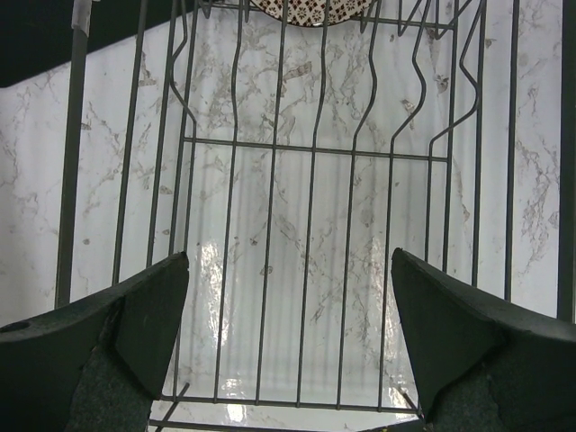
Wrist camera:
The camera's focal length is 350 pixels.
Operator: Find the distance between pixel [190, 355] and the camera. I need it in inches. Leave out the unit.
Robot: 11.0
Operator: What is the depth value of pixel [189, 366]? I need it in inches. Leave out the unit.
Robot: 10.9
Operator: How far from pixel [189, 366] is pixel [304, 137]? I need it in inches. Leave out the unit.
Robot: 8.1
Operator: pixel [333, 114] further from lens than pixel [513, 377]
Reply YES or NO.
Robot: YES
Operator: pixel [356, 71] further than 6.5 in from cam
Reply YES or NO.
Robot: YES
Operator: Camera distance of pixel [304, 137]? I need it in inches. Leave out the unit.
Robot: 11.5
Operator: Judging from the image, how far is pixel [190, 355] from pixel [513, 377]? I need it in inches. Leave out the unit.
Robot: 10.1
